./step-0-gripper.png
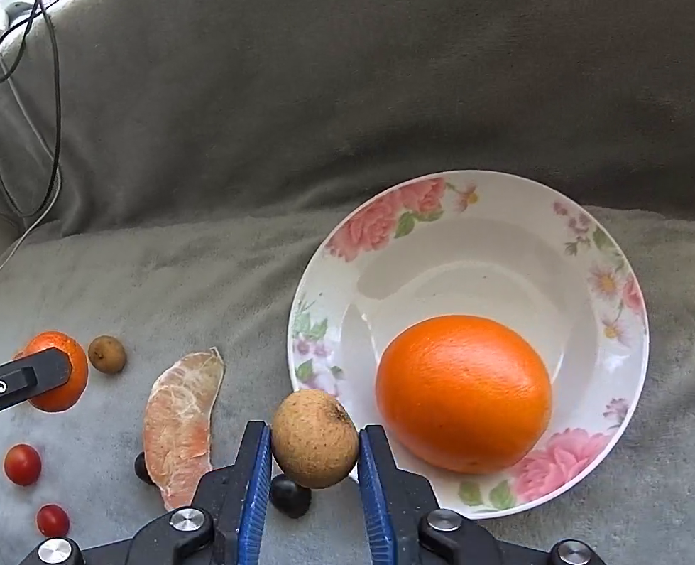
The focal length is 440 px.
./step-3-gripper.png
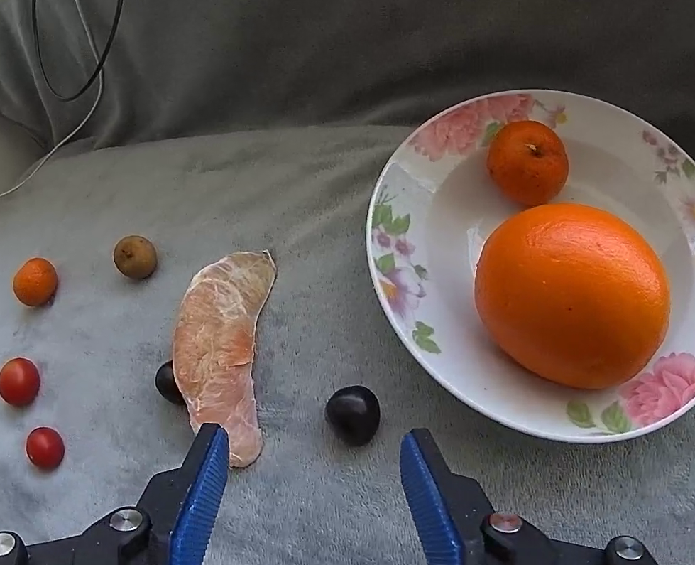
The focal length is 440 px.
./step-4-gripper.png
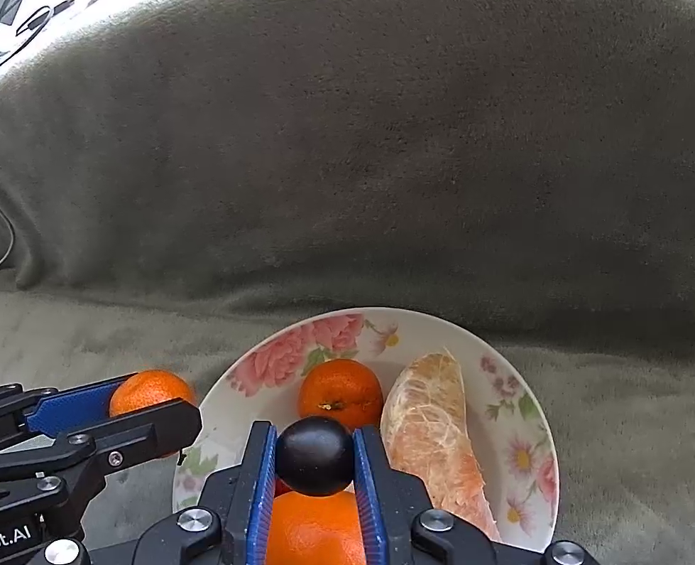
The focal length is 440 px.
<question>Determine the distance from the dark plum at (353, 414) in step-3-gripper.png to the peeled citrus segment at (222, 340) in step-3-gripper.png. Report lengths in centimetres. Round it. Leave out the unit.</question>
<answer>7</answer>
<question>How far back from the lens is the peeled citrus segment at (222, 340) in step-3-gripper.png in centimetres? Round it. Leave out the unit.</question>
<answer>19</answer>
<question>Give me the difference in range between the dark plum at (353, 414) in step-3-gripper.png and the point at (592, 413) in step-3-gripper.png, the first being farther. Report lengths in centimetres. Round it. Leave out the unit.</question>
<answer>3</answer>
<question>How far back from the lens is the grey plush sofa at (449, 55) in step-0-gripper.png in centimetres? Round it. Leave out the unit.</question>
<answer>21</answer>
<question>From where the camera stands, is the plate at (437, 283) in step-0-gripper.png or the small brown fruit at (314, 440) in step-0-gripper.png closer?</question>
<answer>small brown fruit</answer>
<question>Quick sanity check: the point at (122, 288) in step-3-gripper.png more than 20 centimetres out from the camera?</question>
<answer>yes</answer>
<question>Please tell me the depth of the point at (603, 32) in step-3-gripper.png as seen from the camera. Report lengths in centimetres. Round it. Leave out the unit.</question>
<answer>18</answer>
